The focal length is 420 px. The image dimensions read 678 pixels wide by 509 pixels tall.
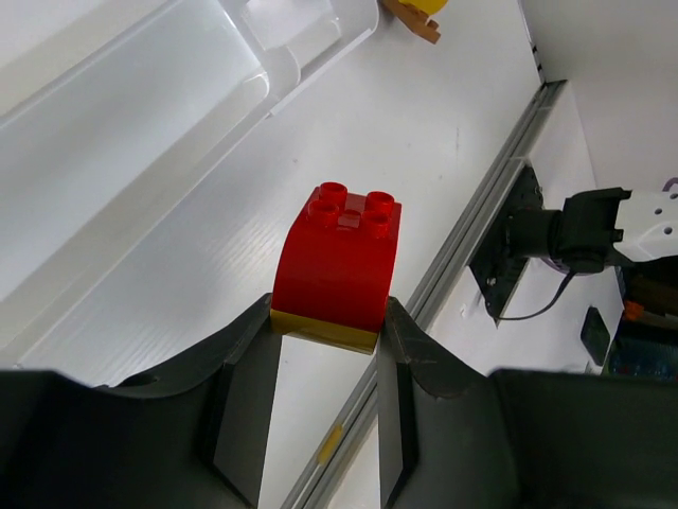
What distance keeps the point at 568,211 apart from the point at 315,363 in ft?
1.14

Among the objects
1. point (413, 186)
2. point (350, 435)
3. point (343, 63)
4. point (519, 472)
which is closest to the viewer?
point (519, 472)

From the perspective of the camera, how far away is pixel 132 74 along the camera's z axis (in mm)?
242

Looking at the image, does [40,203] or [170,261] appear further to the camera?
[170,261]

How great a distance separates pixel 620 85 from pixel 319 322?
0.71m

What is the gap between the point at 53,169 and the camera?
0.22 metres

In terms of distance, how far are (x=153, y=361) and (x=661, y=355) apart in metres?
4.77

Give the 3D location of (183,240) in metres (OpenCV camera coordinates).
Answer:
(-0.102, -0.012, 0.273)

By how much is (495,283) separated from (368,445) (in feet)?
0.88

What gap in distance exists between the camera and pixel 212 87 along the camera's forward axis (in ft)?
0.90

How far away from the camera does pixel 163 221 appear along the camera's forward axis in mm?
264

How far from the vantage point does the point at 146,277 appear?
0.851ft

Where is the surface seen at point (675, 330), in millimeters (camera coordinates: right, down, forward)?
(3127, 669, 3826)

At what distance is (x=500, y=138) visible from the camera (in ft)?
1.77

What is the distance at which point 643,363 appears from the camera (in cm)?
384.1

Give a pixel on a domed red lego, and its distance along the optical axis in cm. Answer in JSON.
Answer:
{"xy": [339, 256], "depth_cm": 11.7}

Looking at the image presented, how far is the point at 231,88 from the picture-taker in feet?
0.93

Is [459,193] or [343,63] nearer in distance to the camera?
[343,63]
